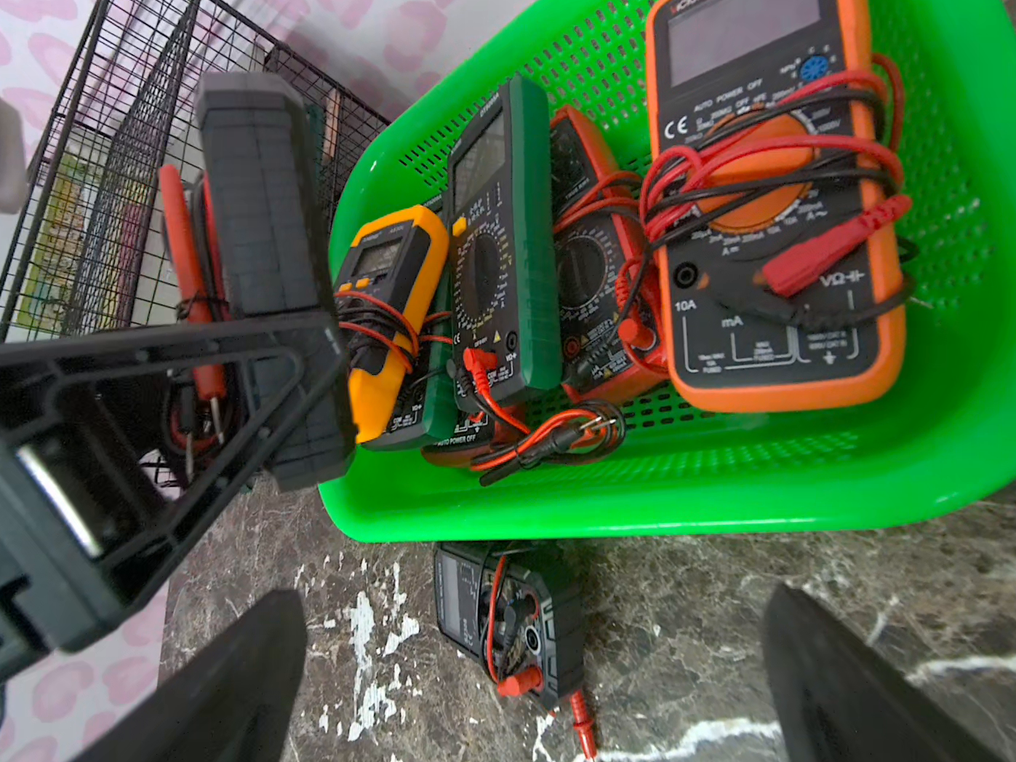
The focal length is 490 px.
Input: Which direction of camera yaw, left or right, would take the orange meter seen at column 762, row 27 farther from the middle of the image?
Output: left
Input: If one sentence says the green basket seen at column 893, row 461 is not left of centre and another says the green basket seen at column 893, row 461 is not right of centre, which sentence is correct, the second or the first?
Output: the first
